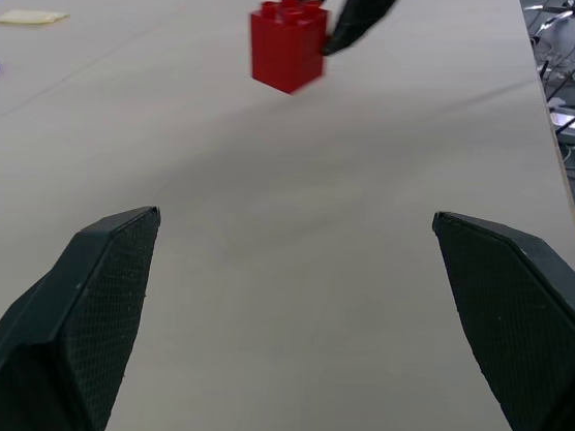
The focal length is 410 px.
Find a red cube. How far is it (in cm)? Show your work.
Location: (290, 42)
Edges: (250, 40), (322, 46)
Size in pixels = √((322 − 250)² + (46 − 40)²) = 72 px
True size ≈ 4.5 cm
Distance = focal length × true size / size in pixels = 410 × 4.5 / 72 = 25.6 cm
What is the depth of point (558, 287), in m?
0.064
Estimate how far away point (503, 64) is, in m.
0.340
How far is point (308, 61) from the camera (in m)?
0.252
